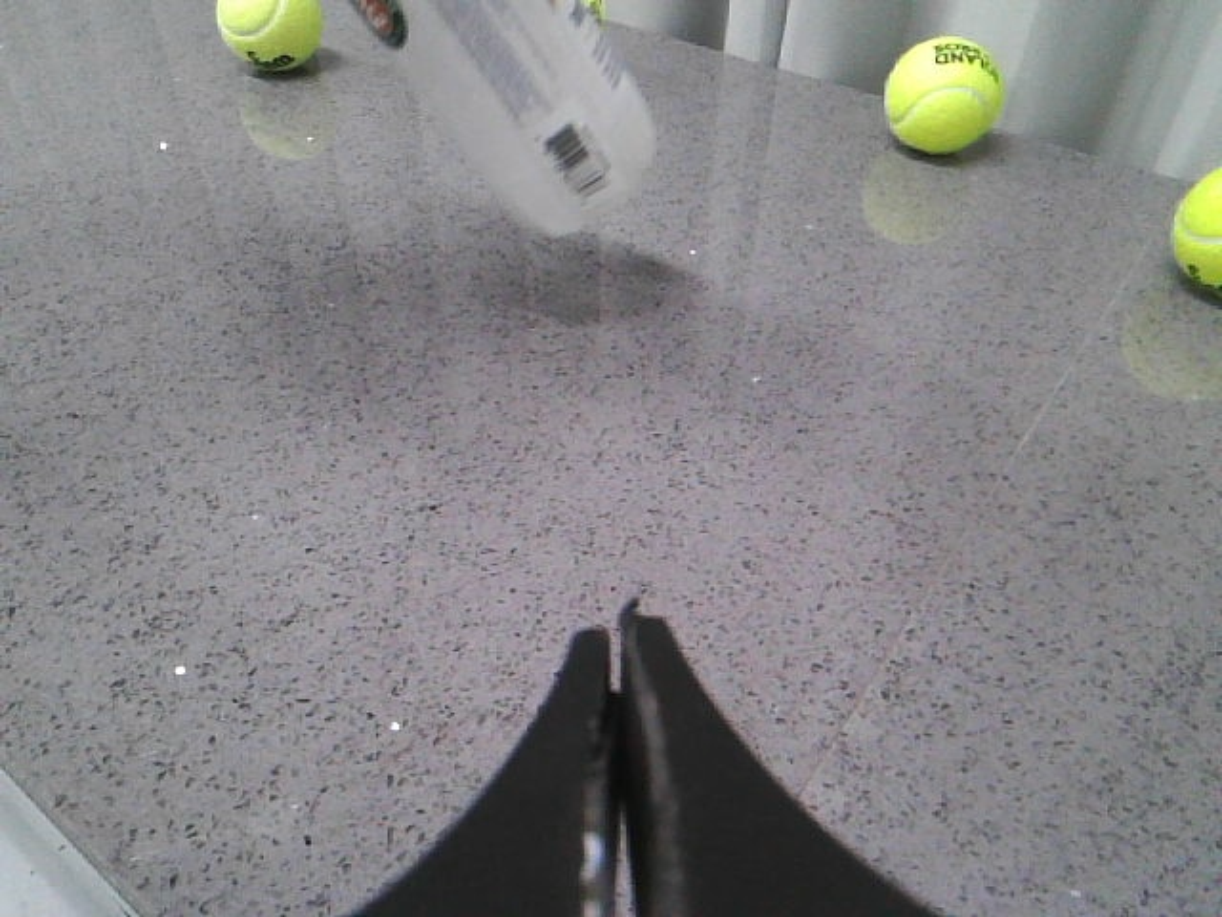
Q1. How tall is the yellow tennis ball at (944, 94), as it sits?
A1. 61 mm

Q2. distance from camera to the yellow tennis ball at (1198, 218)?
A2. 463 mm

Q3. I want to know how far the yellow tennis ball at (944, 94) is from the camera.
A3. 552 mm

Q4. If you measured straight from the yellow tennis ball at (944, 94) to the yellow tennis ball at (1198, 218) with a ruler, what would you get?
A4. 158 mm

